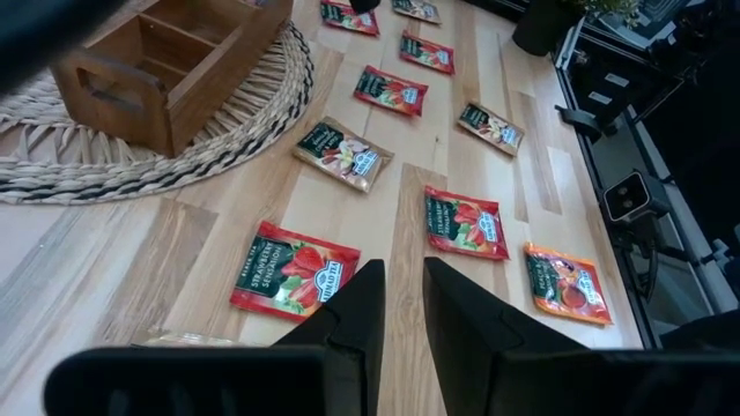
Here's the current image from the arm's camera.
hand lateral shift for the red strawberry sachet at (298, 267): Left by 0.062 m.
the red strawberry sachet at (298, 267) forward separation from the gripper tips along the gripper's pointing direction: 0.135 m.
